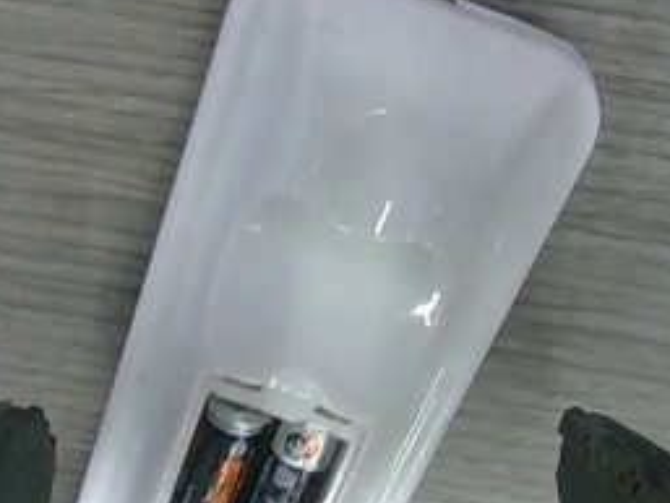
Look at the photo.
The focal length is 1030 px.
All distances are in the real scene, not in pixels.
Tell me how far it is between point (29,173) and point (423,149).
6.3 centimeters.
Report the depth value at point (423,149).
12.9 centimeters.
Estimate how far from the lens point (467,134) is.
12.8 centimeters.
Identify the one closer to the camera: point (345,74) or point (29,173).
Point (345,74).
I'd like the distance from the camera to point (355,420).
14.4 centimeters.
